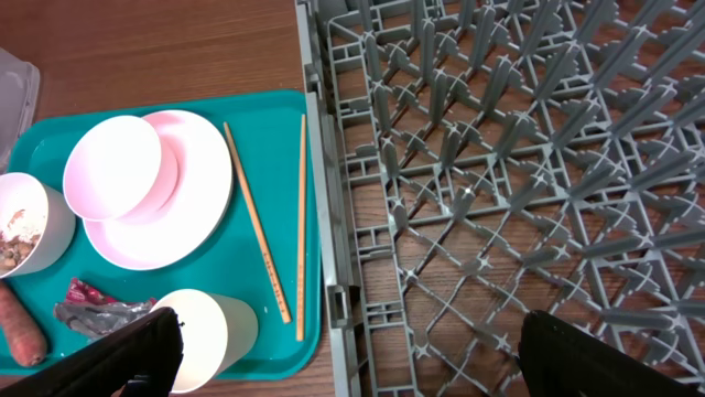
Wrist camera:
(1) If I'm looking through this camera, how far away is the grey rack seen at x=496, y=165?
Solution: 34.8 centimetres
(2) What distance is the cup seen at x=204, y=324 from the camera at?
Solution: 27.6 centimetres
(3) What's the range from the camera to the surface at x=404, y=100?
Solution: 37.6 centimetres
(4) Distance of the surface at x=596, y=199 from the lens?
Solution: 32.5 centimetres
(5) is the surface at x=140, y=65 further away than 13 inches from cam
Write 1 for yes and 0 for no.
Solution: 1
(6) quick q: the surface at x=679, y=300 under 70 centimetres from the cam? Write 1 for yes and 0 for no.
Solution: 1
